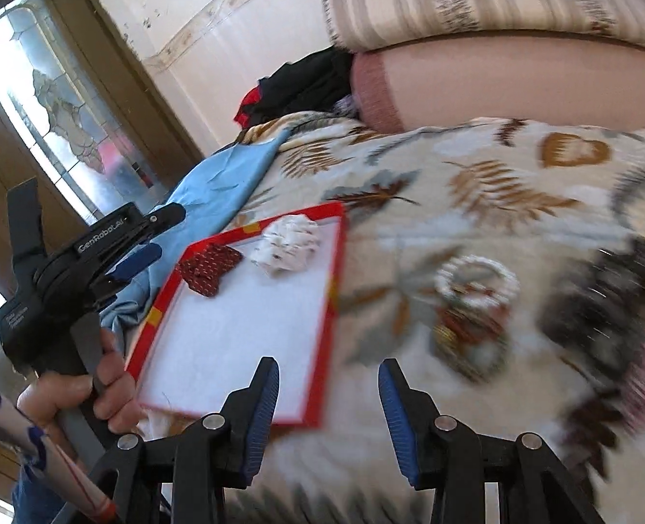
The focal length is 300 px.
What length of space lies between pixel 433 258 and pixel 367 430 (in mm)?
170

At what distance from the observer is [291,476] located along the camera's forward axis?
0.566 ft

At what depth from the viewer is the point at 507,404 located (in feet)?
0.502

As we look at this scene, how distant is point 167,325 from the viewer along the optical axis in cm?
36.2

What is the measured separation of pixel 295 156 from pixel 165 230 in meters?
0.441

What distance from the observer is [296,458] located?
0.599 ft

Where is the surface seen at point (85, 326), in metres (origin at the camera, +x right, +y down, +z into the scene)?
(-0.153, 0.037, 0.142)

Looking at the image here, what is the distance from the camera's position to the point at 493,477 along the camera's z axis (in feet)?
0.183

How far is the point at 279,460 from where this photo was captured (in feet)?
0.608

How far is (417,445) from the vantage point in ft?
0.220

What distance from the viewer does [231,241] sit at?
42.6 cm

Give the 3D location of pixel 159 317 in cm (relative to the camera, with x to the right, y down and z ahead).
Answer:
(-22.8, 7.2, 36.5)

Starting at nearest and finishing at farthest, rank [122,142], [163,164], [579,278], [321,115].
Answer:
1. [579,278]
2. [321,115]
3. [122,142]
4. [163,164]

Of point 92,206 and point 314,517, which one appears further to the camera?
point 92,206

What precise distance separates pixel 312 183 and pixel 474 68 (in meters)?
0.383

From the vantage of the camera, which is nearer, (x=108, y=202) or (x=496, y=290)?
(x=496, y=290)

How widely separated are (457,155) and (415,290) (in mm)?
254

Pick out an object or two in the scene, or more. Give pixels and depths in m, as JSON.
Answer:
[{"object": "red-framed tray", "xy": [246, 327], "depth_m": 0.298}, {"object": "leaf-print bedspread", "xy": [502, 187], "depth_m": 0.301}]
